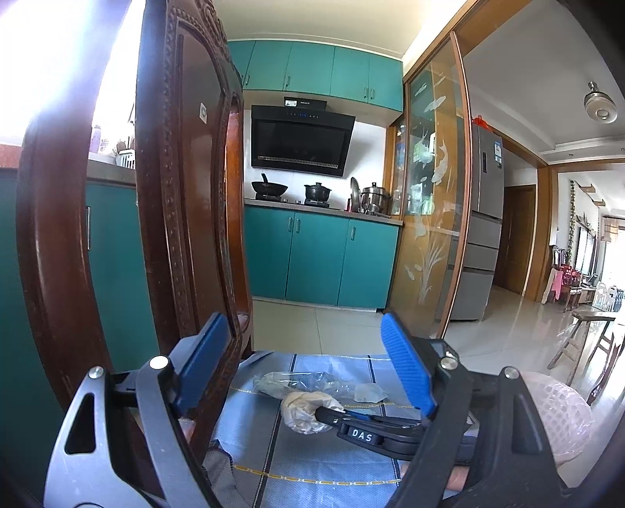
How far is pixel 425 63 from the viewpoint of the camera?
1.267 meters

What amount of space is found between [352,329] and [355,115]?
1921 mm

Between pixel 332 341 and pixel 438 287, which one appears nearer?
pixel 438 287

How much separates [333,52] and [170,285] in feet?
7.902

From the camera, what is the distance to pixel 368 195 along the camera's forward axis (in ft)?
6.897

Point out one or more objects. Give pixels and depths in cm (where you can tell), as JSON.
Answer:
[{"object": "pink mesh basket", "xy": [554, 418]}, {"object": "wad", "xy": [305, 410], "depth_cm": 21.3}]

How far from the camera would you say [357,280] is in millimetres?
1848

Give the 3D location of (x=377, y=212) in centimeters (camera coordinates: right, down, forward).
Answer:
(62.6, -32.9, 193.3)

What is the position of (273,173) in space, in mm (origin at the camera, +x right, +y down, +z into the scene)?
(-278, -734, 2161)

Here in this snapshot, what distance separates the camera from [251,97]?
6.057 feet

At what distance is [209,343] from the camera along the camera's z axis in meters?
0.093

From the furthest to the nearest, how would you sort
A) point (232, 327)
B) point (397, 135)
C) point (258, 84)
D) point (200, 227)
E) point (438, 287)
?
point (397, 135)
point (258, 84)
point (438, 287)
point (232, 327)
point (200, 227)

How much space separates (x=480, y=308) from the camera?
5.778 ft

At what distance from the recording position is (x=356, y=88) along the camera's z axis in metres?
1.704

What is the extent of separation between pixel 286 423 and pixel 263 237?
1.630 m

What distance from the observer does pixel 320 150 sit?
6.678 feet

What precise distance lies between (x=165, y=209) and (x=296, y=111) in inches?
78.27

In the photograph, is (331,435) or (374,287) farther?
(374,287)
